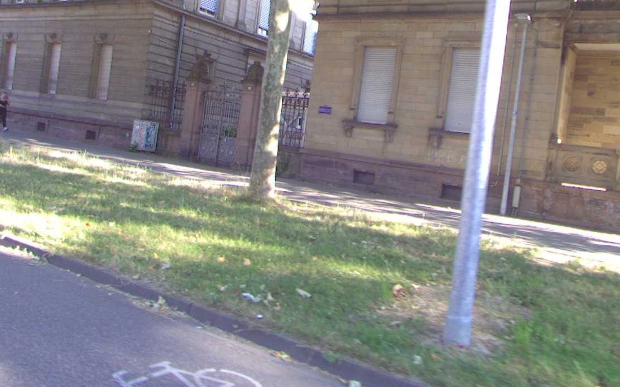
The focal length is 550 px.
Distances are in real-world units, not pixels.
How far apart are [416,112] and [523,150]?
9.56 ft

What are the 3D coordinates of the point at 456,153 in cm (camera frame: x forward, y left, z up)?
(1359, -367, 97)

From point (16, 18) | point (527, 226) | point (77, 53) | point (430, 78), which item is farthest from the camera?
point (16, 18)

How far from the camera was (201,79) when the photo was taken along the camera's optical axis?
18.7 metres

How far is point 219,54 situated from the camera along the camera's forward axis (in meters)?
22.9

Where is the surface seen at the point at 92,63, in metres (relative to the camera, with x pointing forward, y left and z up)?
(22.02, 8.59, 5.00)

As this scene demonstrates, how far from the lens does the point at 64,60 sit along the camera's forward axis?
906 inches

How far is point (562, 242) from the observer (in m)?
9.52

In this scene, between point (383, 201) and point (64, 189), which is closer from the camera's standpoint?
point (64, 189)

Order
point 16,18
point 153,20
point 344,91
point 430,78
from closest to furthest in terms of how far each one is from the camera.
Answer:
1. point 430,78
2. point 344,91
3. point 153,20
4. point 16,18

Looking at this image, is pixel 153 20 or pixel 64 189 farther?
pixel 153 20

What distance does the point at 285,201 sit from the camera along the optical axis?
10770 mm

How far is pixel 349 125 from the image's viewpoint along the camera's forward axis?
15.2m

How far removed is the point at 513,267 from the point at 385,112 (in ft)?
28.6

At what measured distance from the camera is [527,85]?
12525mm

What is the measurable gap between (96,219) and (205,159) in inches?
451

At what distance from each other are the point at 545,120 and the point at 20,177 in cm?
1111

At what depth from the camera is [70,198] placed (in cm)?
870

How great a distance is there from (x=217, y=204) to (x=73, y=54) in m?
16.2

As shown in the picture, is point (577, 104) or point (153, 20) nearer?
point (577, 104)

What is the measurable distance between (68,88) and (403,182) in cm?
1541

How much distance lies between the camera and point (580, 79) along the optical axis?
13.7 m

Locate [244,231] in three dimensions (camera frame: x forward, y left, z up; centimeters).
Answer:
(751, 87, -48)
